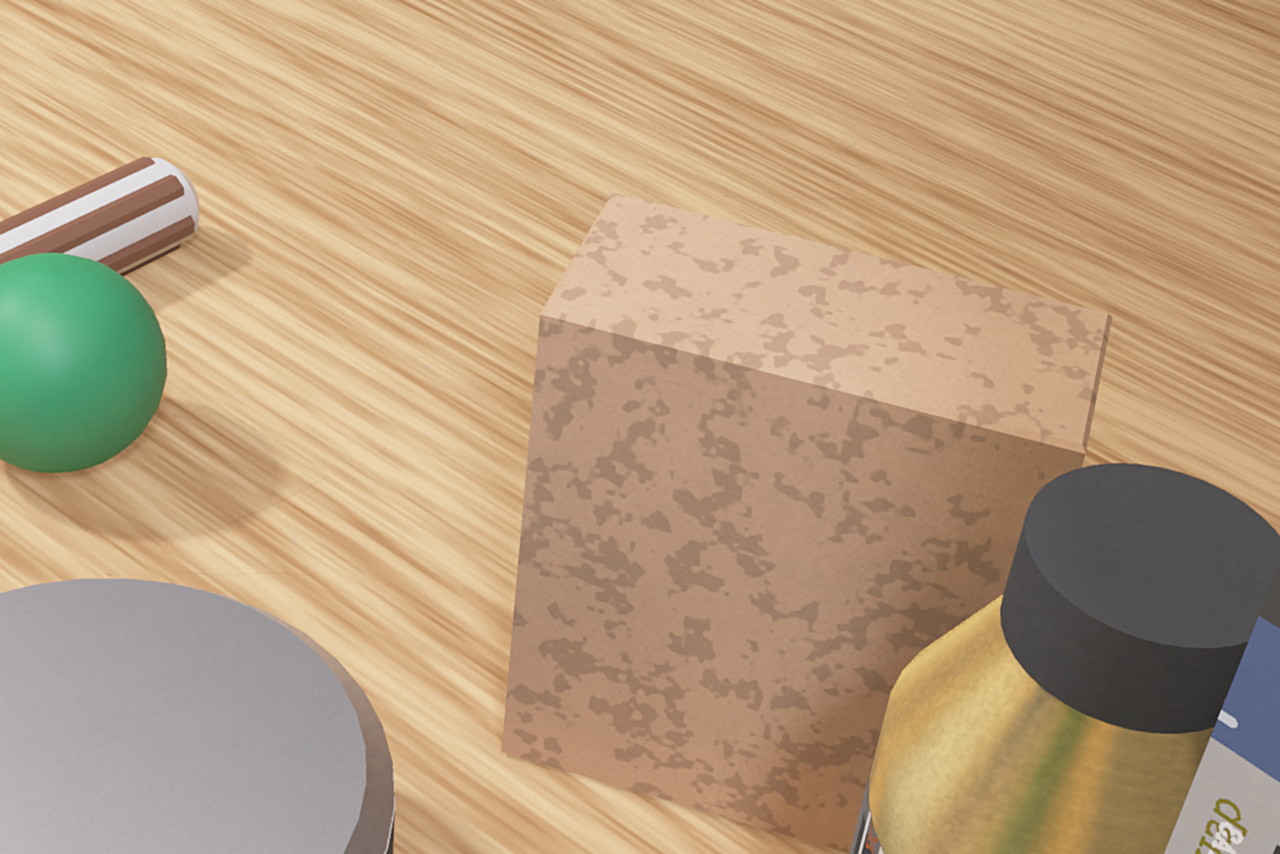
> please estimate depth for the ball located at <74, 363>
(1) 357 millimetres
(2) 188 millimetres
1
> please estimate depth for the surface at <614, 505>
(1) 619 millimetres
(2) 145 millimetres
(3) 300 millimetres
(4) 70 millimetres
3
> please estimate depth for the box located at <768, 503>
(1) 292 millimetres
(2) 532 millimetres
1
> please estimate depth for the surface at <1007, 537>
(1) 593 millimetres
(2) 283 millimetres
2
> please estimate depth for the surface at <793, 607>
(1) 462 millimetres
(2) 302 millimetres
2
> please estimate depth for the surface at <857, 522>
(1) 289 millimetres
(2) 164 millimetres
1
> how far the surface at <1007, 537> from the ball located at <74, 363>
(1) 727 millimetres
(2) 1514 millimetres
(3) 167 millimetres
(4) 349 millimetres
3
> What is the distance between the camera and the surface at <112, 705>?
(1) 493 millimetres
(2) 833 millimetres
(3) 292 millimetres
3
